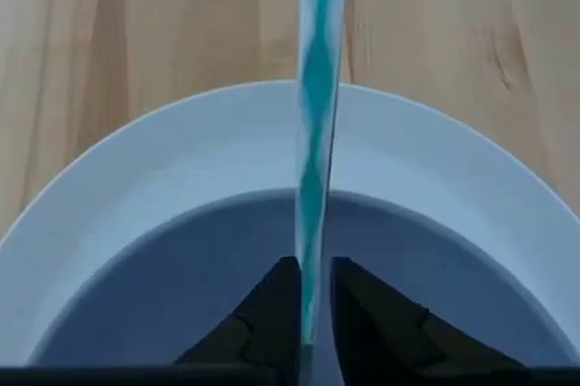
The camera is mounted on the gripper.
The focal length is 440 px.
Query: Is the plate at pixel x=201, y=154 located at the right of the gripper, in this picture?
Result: no
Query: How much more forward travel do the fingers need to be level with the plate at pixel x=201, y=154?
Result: 10.2 centimeters
